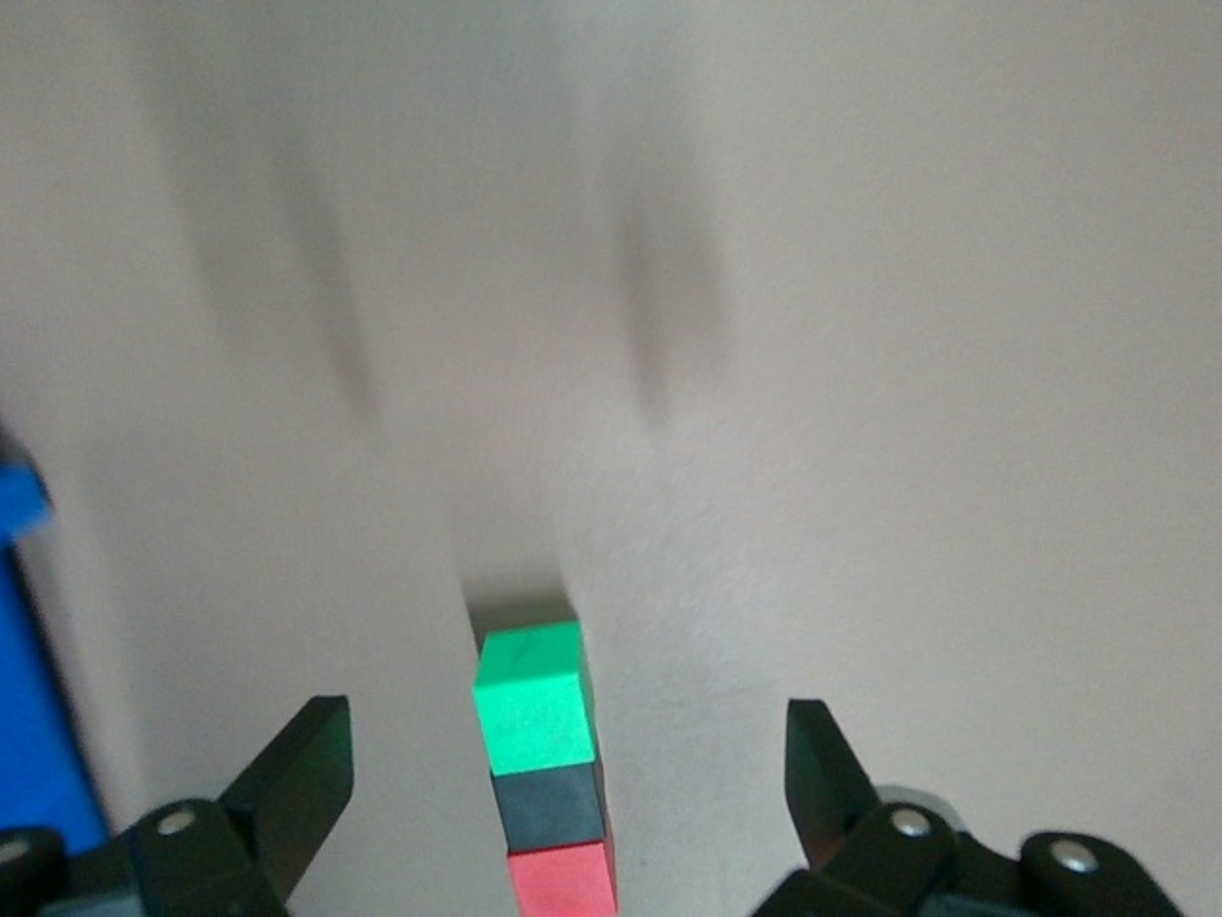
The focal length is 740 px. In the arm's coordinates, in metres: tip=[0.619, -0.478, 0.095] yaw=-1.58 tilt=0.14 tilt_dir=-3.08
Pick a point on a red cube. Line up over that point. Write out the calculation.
Red cube: pixel (562, 879)
Going straight down, the gripper lands at: (584, 576)
Offset right in the image ≈ -0.008 m
Offset up in the image ≈ -0.087 m
Image right, in the arm's axes = (cos(yaw), sin(yaw)) = (cos(-1.58), sin(-1.58)) = (-0.009, -1.000)
Image up, in the arm's axes = (-sin(yaw), cos(yaw)) = (1.000, -0.009)
Move = offset right * image right + offset up * image up = -0.008 * (-0.009, -1.000) + (-0.087) * (1.000, -0.009) = (-0.087, 0.009) m
Goal = tip + move = (0.619, -0.478) + (-0.087, 0.009) = (0.532, -0.469) m
Length of the move = sqrt((-0.087)^2 + 0.009^2) = 0.087 m
Lined up to begin with (within 0.02 m)? 0.087 >= 0.02, so no
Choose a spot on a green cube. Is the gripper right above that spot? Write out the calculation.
Green cube: pixel (531, 682)
Going straight down, the gripper lands at: (584, 576)
Offset right in the image ≈ -0.015 m
Offset up in the image ≈ -0.015 m
Image right, in the arm's axes = (cos(yaw), sin(yaw)) = (cos(-1.58), sin(-1.58)) = (-0.009, -1.000)
Image up, in the arm's axes = (-sin(yaw), cos(yaw)) = (1.000, -0.009)
Move = offset right * image right + offset up * image up = -0.015 * (-0.009, -1.000) + (-0.015) * (1.000, -0.009) = (-0.015, 0.015) m
Goal = tip + move = (0.619, -0.478) + (-0.015, 0.015) = (0.604, -0.463) m
Length of the move = sqrt((-0.015)^2 + 0.015^2) = 0.021 m
Lined up (within 0.02 m)? 0.021 >= 0.02, so no
